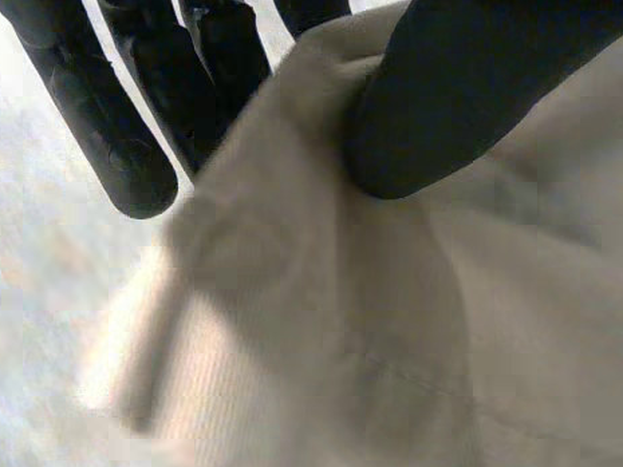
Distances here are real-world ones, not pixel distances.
Input: Say how far the point at column 54, row 442 is from the point at column 55, row 379. Tell me briefly.
Output: Close to 2.8 inches.
Input: How distant is the point at column 0, row 455 from the point at column 28, row 198? Tell me briefly.
Output: Just about 11.5 inches.
Input: What is the depth value of the point at column 28, row 198? Tell me briefly.
Output: It's 23.4 inches away.
Input: The point at column 52, row 283 and the point at column 119, row 450: distance? Tell me briefly.
Output: That's roughly 8.3 inches.
Input: Guess how far the point at column 0, row 455 is from the lens. Tell me briefly.
Output: Its depth is about 22.8 inches.
Input: Tell me the distance from the viewpoint to the point at column 79, row 419. Tell me briefly.
Output: That's 23.7 inches.
Input: Are the camera and the point at column 54, row 442 less than 15 inches apart? Reply YES or NO.
Output: NO
Input: distance camera the point at column 55, row 379
Tell me briefly.
Output: 23.5 inches or so.
